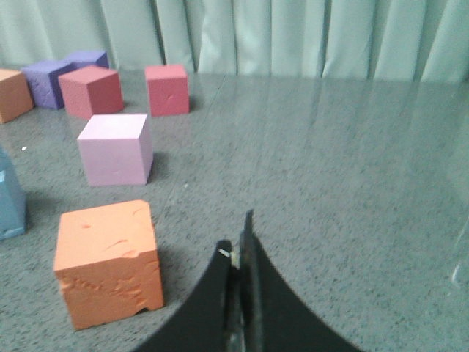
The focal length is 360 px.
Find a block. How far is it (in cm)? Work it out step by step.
Position in the image: (106, 263)
Endpoints: (96, 207), (116, 319)
Size in the image = sqrt((116 - 96)**2 + (319 - 207)**2) = 114 px
Physical size ~ 8.1 cm
Distance from the camera = focal length * physical size / size in the image = 360 * 8.1 / 114 = 25.6 cm
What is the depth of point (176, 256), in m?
0.315
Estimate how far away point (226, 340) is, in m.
0.067
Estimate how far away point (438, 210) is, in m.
0.372
